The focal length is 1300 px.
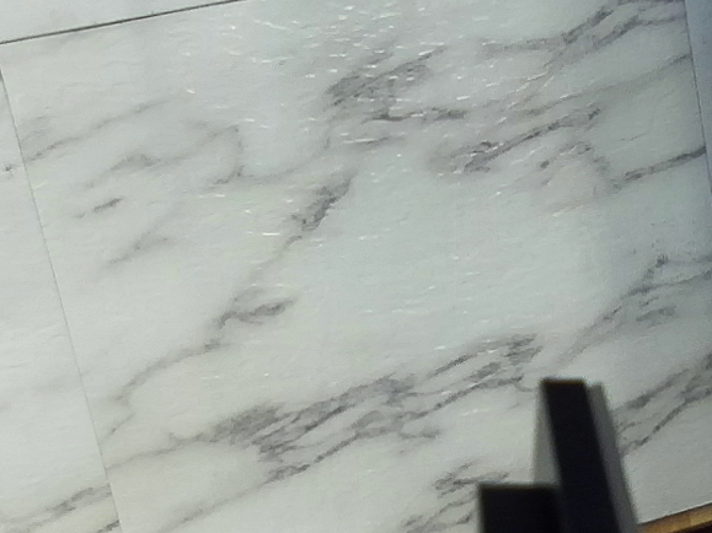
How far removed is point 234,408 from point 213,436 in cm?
1.5

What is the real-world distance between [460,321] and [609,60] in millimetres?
137

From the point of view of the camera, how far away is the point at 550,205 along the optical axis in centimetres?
59.9

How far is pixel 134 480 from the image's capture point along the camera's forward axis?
0.561m

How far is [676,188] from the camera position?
61.3 cm

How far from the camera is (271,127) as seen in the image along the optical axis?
566 mm

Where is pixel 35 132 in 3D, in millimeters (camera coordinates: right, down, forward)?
(-130, -53, 543)

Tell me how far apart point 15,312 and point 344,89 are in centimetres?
16.9

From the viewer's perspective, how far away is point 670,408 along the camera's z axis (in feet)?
2.038

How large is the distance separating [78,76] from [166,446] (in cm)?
15.9

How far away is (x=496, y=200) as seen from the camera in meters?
0.592

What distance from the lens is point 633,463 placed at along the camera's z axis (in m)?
0.618

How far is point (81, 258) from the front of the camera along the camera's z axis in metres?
0.551

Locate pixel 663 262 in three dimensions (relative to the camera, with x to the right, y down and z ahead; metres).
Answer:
(0.147, -0.002, 0.615)

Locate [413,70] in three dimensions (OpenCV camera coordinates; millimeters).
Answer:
(26, -85, 580)

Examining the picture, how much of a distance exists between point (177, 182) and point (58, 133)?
5.2cm

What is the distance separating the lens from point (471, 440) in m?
0.598

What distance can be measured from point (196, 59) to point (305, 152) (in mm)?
60
